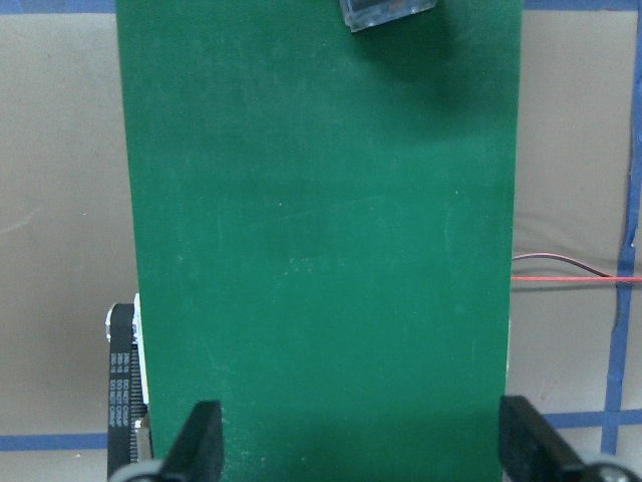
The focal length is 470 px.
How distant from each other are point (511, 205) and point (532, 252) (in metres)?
0.09

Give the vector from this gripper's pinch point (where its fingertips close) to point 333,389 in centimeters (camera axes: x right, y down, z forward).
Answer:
(-0.7, 0.4, 3.4)

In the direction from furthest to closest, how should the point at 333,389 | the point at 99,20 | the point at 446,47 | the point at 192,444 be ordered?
1. the point at 99,20
2. the point at 333,389
3. the point at 446,47
4. the point at 192,444

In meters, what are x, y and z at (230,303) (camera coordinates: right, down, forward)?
(-0.037, 0.025, 0.186)

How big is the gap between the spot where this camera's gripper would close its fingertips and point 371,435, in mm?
47

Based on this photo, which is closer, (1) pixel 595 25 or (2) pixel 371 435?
(2) pixel 371 435

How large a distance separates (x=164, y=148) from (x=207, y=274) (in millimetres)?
51

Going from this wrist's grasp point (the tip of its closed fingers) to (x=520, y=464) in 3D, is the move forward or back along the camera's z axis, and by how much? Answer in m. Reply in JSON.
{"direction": "back", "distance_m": 0.031}

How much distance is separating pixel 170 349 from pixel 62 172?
0.409 ft

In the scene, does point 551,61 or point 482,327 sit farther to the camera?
point 551,61

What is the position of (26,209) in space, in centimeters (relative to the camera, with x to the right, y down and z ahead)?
(-15.8, -1.7, 24.8)

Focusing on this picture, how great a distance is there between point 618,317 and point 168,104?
10.52 inches

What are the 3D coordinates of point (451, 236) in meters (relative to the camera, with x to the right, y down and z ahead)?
(0.051, -0.002, 0.185)

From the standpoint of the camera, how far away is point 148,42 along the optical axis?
6.60 inches

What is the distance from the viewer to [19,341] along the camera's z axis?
0.26 m

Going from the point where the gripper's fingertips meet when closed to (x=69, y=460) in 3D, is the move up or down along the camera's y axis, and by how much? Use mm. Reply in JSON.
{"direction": "down", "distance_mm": 71}

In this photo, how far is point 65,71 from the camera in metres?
0.24

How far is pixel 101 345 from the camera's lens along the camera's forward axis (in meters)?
0.26

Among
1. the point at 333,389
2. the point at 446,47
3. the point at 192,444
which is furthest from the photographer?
the point at 333,389

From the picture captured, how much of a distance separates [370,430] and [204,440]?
0.308 feet

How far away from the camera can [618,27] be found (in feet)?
0.80

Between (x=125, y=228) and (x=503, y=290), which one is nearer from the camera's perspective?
(x=503, y=290)

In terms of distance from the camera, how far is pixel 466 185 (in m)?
0.18

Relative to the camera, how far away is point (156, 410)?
7.55 inches

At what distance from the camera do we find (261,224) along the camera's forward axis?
181 mm

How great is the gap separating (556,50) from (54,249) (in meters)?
0.29

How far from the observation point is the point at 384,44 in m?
0.17
